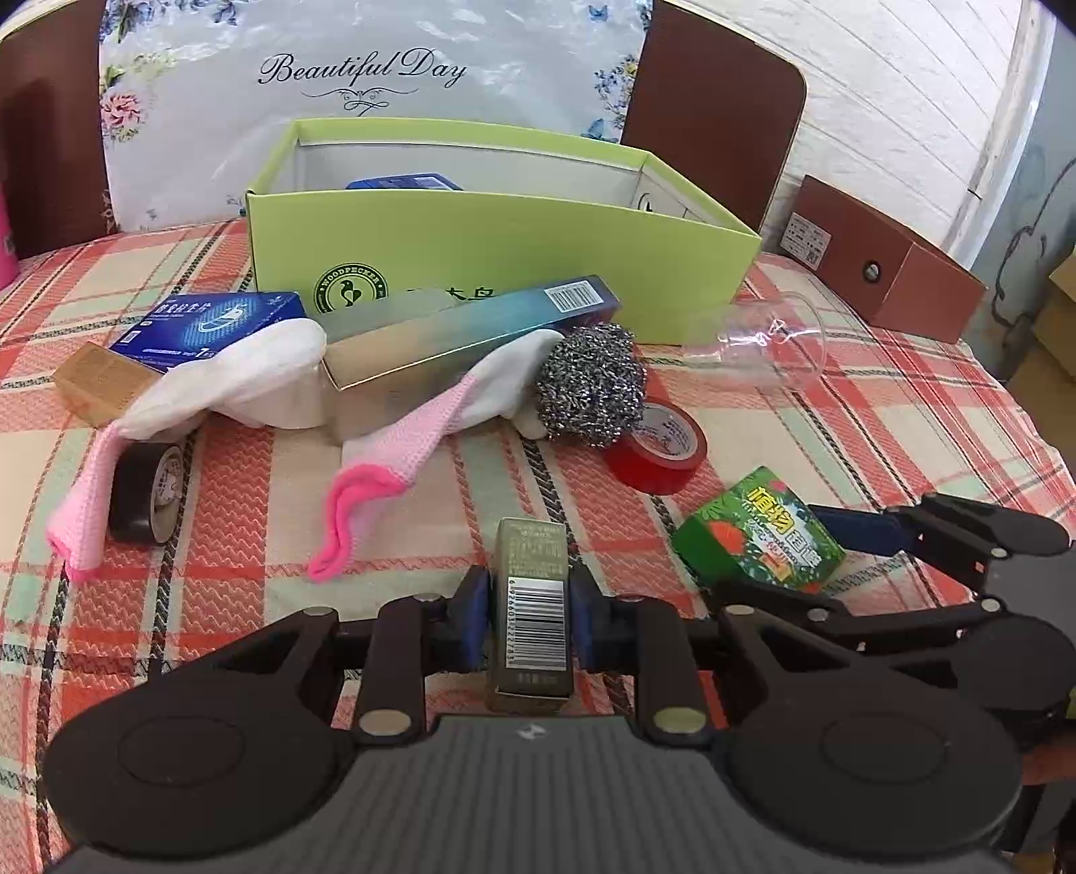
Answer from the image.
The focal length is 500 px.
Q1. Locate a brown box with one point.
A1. x=881, y=258

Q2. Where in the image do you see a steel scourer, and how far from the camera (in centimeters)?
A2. x=592, y=382, 20 cm

